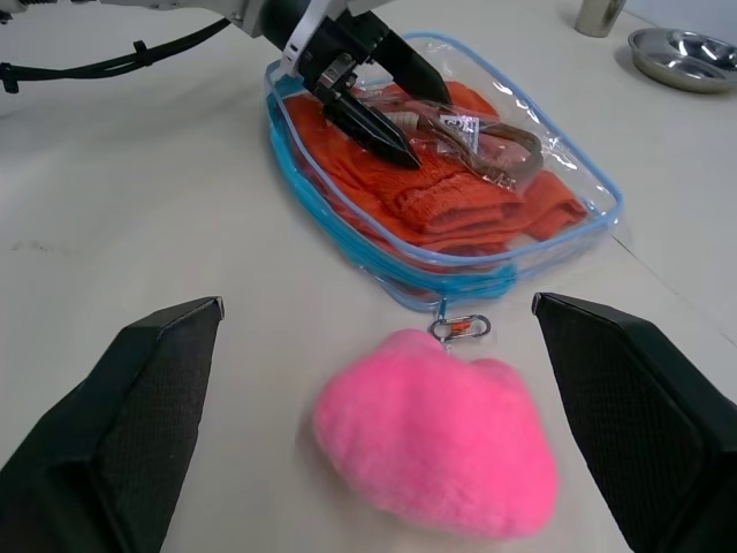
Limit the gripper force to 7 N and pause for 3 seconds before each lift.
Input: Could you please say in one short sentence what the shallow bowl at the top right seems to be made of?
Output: It seems to be made of shiny metal.
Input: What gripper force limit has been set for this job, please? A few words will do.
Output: 7 N
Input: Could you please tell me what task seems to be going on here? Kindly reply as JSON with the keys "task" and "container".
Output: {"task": "placing items into or taking them out of a container with a gripper", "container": "clear pouch with blue trim"}
Input: Distance of the point at (504, 225) relative to the cloth at (462, 202)?
Output: 32 mm.
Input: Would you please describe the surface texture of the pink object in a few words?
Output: Soft, fluffy plush
